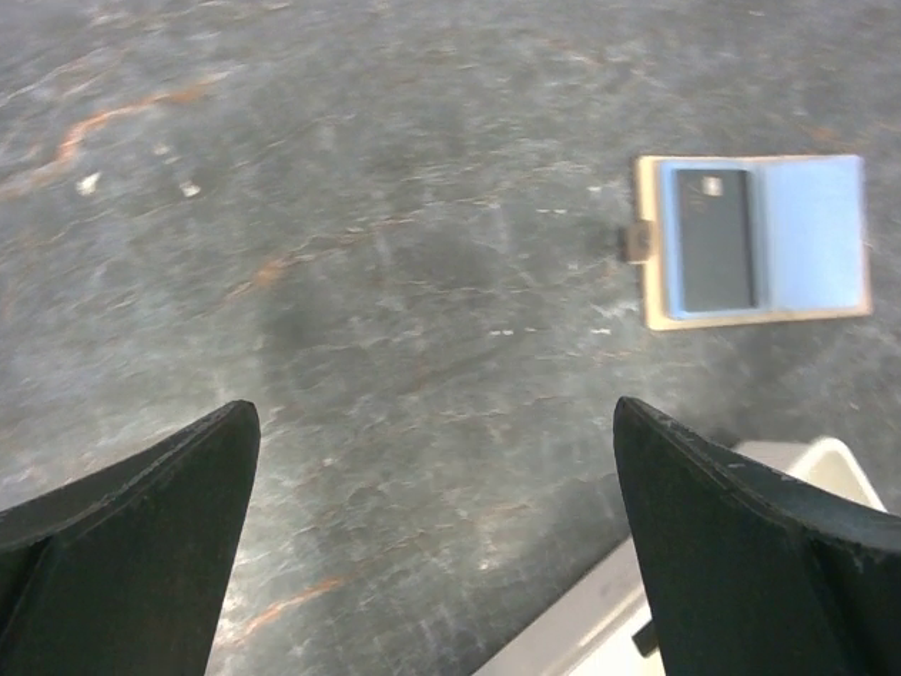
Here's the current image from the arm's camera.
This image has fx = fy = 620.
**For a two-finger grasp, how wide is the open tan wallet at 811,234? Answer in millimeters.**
102 millimeters

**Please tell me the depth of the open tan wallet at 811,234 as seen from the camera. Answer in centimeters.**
38 centimeters

